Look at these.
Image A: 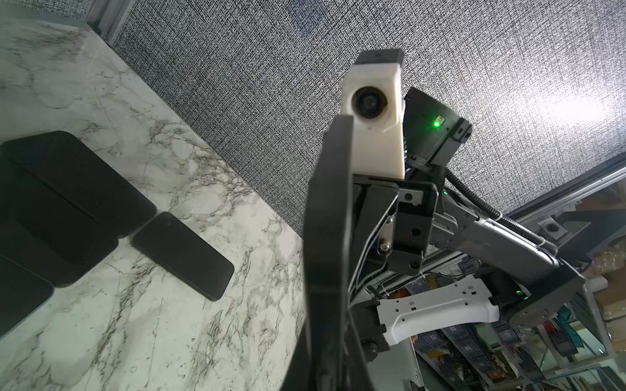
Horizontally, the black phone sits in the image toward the left.
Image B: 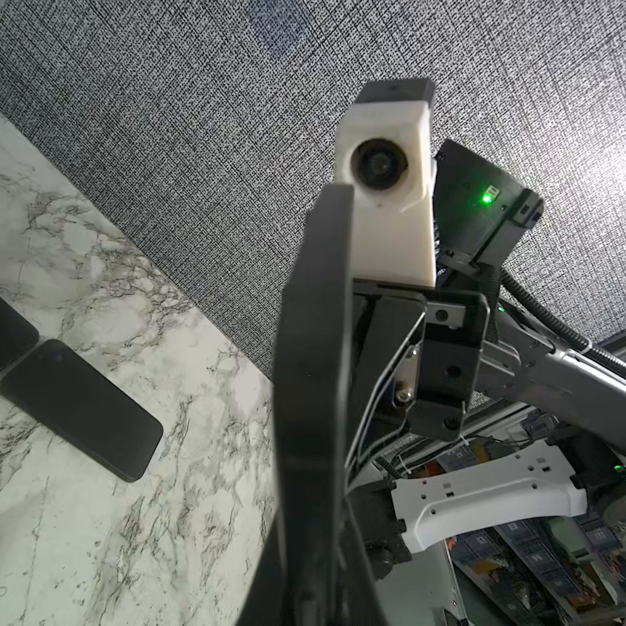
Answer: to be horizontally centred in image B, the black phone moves right.
